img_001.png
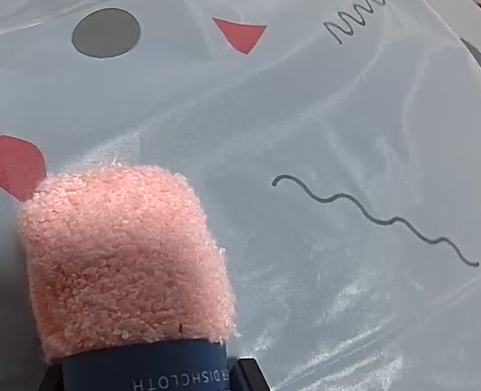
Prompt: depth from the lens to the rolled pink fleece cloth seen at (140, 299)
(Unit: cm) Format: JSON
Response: {"estimate_cm": 8.9}

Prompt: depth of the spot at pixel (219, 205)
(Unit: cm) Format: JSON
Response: {"estimate_cm": 14.5}

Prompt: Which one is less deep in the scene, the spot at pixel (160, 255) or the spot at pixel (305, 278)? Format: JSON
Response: {"estimate": "spot at pixel (160, 255)"}

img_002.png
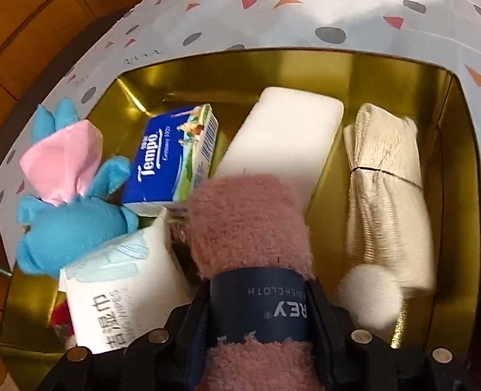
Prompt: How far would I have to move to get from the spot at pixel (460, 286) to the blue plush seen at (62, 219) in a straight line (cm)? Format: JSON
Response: {"estimate_cm": 22.0}

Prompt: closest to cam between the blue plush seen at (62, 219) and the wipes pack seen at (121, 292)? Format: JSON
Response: {"estimate": "wipes pack"}

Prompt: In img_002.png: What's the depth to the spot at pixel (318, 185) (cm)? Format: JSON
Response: {"estimate_cm": 15.7}

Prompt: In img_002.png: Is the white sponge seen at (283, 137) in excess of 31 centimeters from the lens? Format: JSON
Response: {"estimate": false}

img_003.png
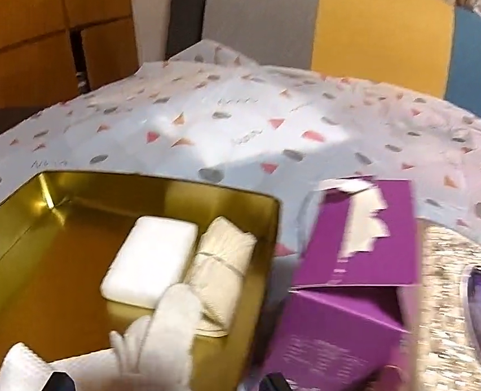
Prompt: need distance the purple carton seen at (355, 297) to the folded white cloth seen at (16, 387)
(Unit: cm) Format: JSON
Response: {"estimate_cm": 20.8}

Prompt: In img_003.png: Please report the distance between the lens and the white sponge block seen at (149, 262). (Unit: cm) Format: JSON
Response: {"estimate_cm": 27.8}

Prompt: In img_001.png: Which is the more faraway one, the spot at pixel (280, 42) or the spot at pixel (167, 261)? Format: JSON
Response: {"estimate": "spot at pixel (280, 42)"}

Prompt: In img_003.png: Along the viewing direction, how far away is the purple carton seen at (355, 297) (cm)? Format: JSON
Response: {"estimate_cm": 14.5}

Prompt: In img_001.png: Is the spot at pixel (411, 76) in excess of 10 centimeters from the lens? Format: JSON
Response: {"estimate": true}

